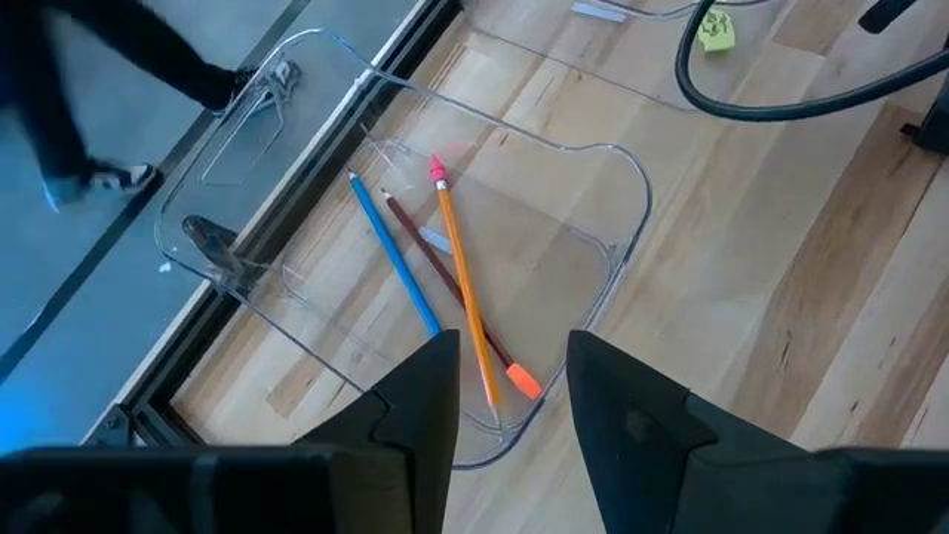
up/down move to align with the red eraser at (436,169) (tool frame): up: 3 mm
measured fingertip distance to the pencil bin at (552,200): 251 mm
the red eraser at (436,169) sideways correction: left: 43 mm
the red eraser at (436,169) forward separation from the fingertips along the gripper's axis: 273 mm
